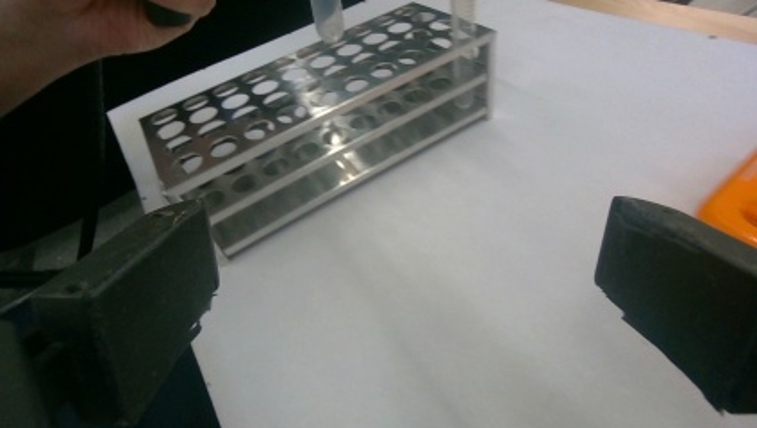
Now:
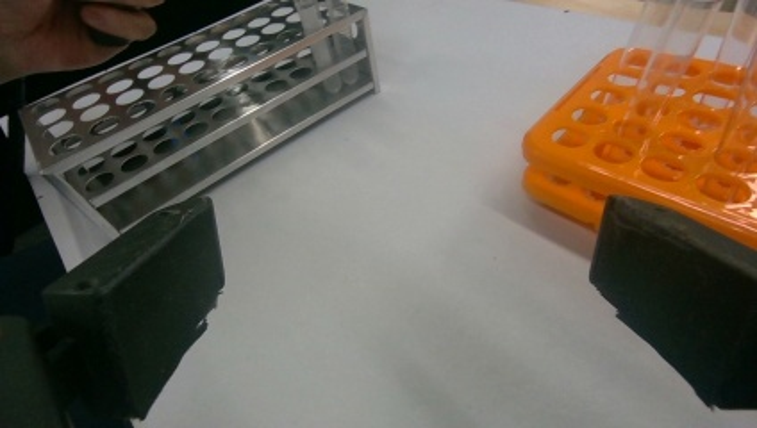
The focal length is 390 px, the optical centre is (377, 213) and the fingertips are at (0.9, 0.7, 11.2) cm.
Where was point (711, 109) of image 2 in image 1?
out of view
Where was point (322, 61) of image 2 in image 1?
[438, 86]
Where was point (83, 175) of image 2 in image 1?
[194, 191]
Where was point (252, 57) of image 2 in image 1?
[371, 81]
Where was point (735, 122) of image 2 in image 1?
out of view
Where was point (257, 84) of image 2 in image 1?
[368, 107]
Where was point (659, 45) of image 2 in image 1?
out of view
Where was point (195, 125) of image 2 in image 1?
[305, 148]
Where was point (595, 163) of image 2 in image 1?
out of view
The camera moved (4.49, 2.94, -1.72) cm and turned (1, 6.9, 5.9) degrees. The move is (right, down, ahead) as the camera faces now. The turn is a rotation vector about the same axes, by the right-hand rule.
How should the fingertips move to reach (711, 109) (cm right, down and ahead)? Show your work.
Same point in image 1: out of view, so can't triangulate
Depth by eye: about 20.0 cm
Right of the camera: about 17.3 cm
Down from the camera: about -5.4 cm
Offset = (right, down, depth) - fingertips = (17.3, -5.4, 20.0) - (0.9, 0.7, 11.2) = (16.4, -6.1, 8.8) cm
Would closing now pinch that exact spot? no
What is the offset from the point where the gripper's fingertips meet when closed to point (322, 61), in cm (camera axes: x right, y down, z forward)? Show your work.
Same point in image 1: (438, 86)
Lens distortion: small
Corrected for the turn = (438, 86) rotated by (-1, -6.9, -5.9) degrees = (378, 92)
Shift in x = 378 - 322 = 56 px
Pixels from centre = 378 - 377 = 1 px
Depth = (focal length * move right - pixels from centre * move ahead) / shift = (390 * 4.49 - 1 * (-1.72)) / 56 = (1751.1 - (-1.72)) / 56 = 1752.82 / 56 = 31.3 cm
Right of the camera: about -4.5 cm
Down from the camera: about -12.3 cm
Offset = (right, down, depth) - fingertips = (-4.5, -12.3, 31.3) - (0.9, 0.7, 11.2) = (-5.4, -13.0, 20.1) cm
Would closing now pinch that exact spot? no
